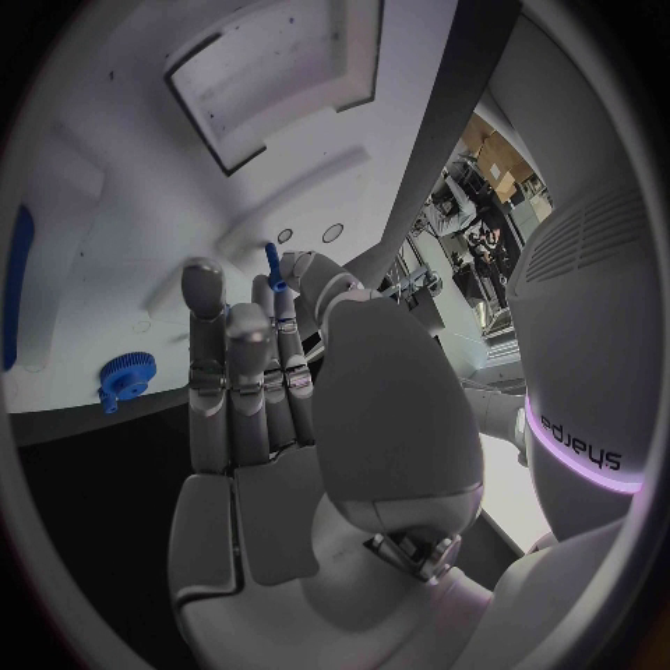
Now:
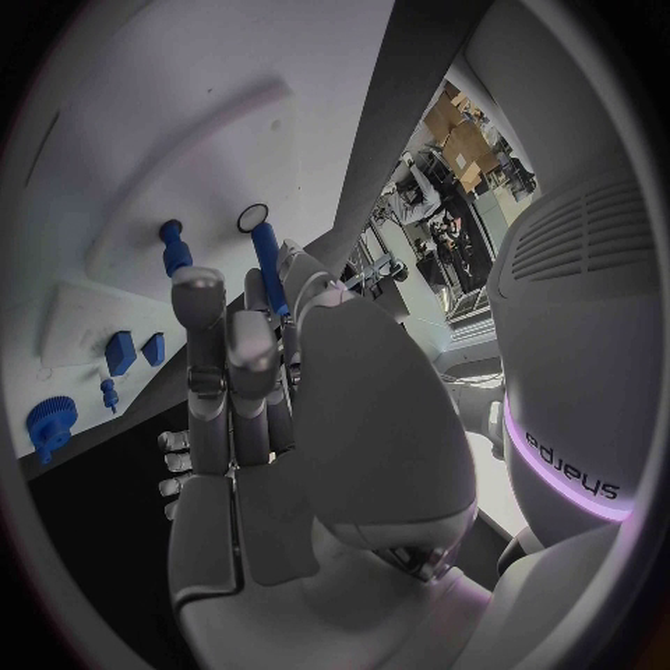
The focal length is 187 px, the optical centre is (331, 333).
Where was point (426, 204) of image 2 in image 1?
[462, 215]
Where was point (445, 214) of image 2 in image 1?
[482, 225]
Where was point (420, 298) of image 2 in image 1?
[456, 311]
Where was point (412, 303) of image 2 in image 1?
[448, 316]
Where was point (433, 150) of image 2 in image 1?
[467, 160]
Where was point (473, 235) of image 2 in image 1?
[511, 247]
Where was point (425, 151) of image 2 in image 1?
[459, 161]
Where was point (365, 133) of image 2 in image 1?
[409, 171]
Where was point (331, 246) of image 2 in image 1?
[375, 258]
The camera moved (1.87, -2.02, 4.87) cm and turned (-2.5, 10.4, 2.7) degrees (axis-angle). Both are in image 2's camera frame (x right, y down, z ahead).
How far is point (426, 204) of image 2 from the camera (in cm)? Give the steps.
In image 1: (462, 215)
Lens distortion: too large to triangulate
Depth by eye ≈ 186.7 cm
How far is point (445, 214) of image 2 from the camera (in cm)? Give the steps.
In image 1: (482, 225)
Lens distortion: too large to triangulate
Depth by eye ≈ 198.3 cm
